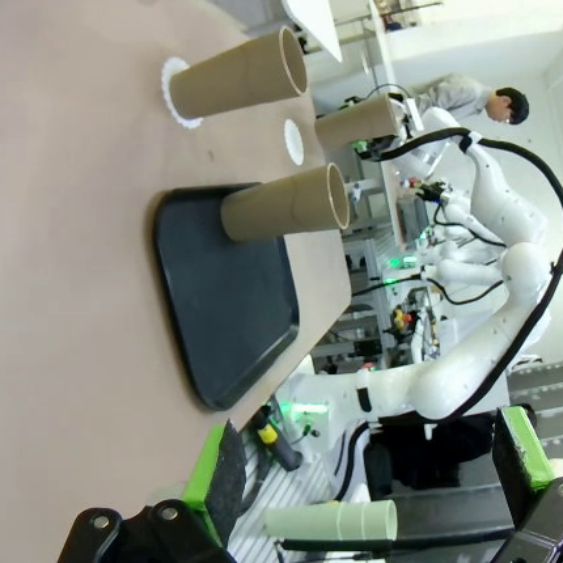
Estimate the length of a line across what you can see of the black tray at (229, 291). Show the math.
Real size: about 26.3 cm
Opposite edges: (206, 188), (251, 384)
Apparent size = sqrt((251 - 206)^2 + (384 - 188)^2) = 201 px
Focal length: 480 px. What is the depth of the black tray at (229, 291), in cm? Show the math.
Distance = focal length * real size / apparent size = 480 * 26.3 / 201 = 62.8 cm
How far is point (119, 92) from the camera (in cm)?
44.9
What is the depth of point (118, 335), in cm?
40.4
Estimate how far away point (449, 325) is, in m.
2.664
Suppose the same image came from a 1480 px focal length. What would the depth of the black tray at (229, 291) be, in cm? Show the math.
Distance = focal length * real size / apparent size = 1480 * 26.3 / 201 = 193.7 cm
